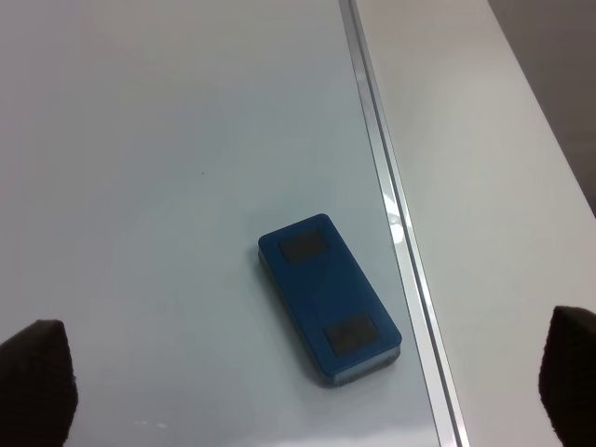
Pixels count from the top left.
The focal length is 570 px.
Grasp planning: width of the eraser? approx. 57 millimetres
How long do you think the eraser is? approx. 112 millimetres
